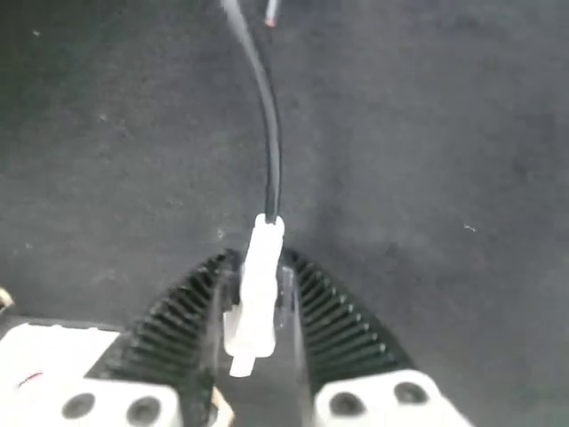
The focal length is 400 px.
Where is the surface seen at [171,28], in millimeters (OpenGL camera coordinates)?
(-31, 52, -117)

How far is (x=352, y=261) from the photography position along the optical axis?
153mm

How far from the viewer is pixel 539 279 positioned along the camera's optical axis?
0.516ft

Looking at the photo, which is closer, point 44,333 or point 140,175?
point 140,175

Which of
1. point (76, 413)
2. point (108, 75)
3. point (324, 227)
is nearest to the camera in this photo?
point (76, 413)

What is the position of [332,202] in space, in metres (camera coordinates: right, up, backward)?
(0.019, 0.002, -0.142)

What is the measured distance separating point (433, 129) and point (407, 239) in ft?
0.136

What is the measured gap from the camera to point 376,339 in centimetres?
9.2

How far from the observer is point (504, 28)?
11.7 centimetres

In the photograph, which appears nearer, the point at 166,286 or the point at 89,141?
the point at 89,141

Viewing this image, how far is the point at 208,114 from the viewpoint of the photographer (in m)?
0.128

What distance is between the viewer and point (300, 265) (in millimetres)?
122

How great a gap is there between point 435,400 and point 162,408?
51mm

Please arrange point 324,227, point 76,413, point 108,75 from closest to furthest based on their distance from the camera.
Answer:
point 76,413 < point 108,75 < point 324,227

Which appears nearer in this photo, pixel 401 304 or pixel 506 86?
pixel 506 86

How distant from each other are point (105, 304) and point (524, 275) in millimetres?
165

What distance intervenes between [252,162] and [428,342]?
0.108 meters

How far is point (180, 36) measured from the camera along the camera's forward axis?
0.118 meters

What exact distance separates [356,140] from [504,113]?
0.047 meters

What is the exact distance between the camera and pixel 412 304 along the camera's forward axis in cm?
16.2

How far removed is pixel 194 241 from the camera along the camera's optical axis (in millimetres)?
149

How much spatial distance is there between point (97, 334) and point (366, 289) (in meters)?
0.112

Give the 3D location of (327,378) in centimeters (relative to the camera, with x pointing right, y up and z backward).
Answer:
(1.0, -3.5, -8.3)
